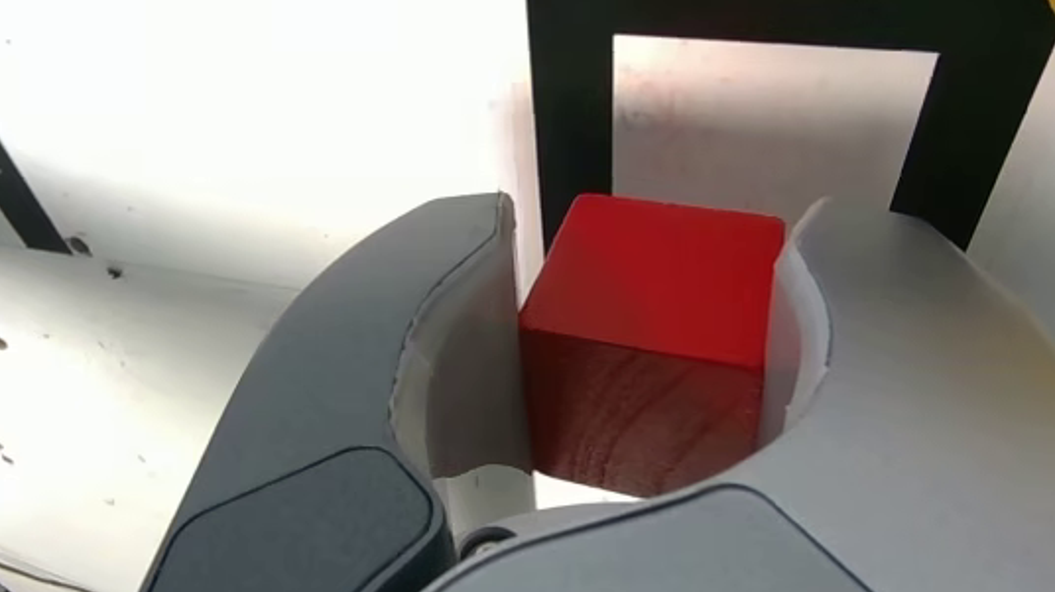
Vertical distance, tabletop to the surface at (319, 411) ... 10cm
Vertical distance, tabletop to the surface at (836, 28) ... 0cm
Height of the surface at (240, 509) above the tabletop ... 12cm
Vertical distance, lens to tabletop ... 15cm
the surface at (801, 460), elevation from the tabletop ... 10cm
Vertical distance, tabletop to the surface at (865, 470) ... 10cm
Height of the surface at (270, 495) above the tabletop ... 12cm
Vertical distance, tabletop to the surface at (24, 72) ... 0cm
